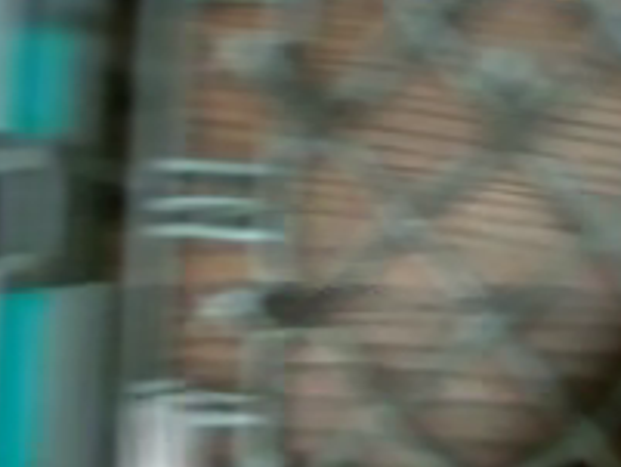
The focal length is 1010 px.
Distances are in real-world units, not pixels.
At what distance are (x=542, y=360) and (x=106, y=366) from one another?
117mm

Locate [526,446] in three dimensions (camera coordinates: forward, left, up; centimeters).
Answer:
(26.7, -5.9, -5.8)

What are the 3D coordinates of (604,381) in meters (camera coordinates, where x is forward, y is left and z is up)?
(0.264, -0.080, -0.040)

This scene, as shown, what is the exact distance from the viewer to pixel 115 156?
273 mm

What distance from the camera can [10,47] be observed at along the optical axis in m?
0.226

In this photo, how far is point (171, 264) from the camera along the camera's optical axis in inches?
11.42

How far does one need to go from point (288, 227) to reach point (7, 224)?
0.085 meters

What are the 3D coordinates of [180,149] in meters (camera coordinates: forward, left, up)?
(0.293, 0.036, 0.023)

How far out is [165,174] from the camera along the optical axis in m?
0.291

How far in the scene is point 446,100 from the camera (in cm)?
27.9

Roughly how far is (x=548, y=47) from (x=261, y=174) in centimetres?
8.6

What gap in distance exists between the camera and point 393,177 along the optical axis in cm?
28.1

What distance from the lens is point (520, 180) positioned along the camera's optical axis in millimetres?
274

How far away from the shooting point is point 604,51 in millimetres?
273

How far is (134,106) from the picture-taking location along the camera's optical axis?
285 millimetres

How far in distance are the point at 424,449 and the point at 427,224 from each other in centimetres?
6.2
